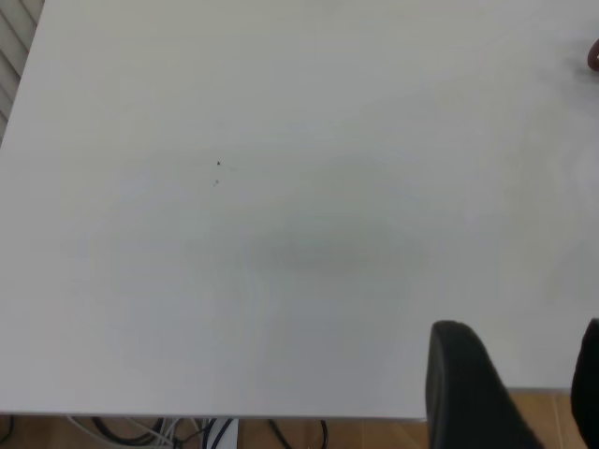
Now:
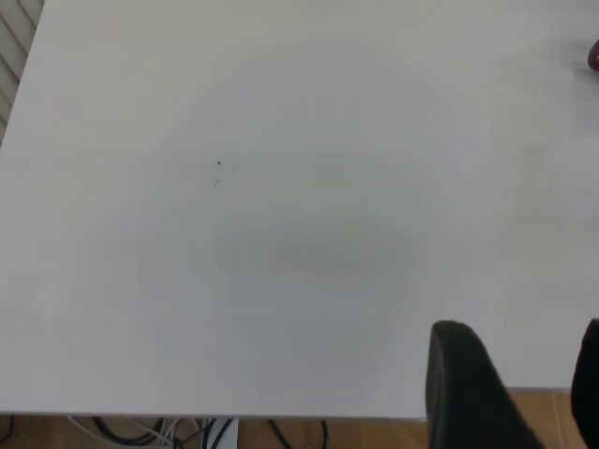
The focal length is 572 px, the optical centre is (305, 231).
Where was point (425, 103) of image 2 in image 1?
[425, 103]
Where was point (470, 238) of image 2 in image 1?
[469, 238]
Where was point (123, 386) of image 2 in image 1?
[121, 386]
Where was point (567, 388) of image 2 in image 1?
[567, 389]
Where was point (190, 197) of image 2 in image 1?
[190, 197]
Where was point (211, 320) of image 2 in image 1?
[210, 320]
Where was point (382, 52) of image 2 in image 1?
[382, 52]
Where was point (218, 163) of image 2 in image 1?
[218, 163]
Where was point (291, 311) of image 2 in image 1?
[290, 311]
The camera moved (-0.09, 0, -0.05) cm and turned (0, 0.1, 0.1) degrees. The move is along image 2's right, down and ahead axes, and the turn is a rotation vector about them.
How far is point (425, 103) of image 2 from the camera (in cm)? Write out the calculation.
Match in image 1: (425, 103)
Lens distortion: small
Corrected for the turn = (425, 103) rotated by (0, -0.1, -0.1) degrees = (424, 103)
Shift in x = 424 − 425 = -1 px, too small to triangulate
Depth by eye ≈ 57.8 cm
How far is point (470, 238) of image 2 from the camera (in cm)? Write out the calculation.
Match in image 1: (469, 238)
Lens distortion: small
Corrected for the turn = (469, 238) rotated by (0, -0.1, -0.1) degrees = (468, 238)
Shift in x = 468 − 470 = -2 px, too small to triangulate
Depth by eye ≈ 50.7 cm
